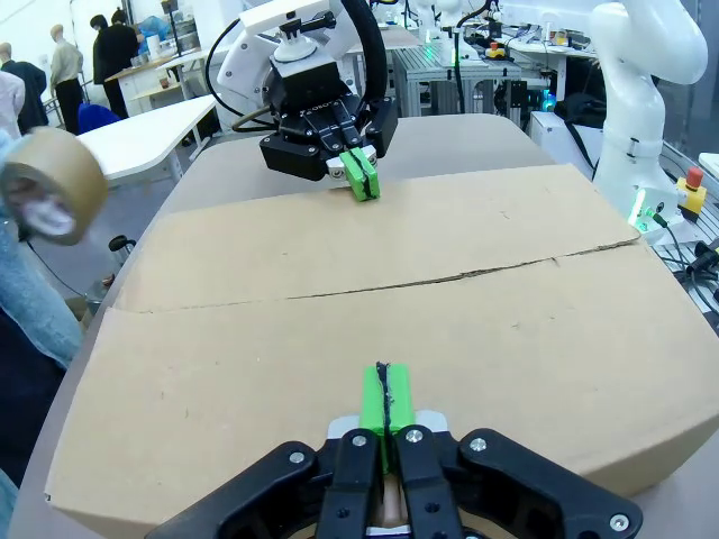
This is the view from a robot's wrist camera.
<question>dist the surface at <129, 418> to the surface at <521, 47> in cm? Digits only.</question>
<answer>219.2</answer>
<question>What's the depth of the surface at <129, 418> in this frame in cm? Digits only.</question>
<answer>16.1</answer>
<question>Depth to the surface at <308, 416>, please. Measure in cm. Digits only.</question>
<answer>15.8</answer>
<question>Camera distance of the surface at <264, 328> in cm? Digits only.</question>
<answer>20.1</answer>
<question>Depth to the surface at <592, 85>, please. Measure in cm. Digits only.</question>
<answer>180.3</answer>
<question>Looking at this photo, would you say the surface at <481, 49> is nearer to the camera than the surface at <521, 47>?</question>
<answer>nope</answer>
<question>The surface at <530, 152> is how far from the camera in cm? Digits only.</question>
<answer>57.5</answer>
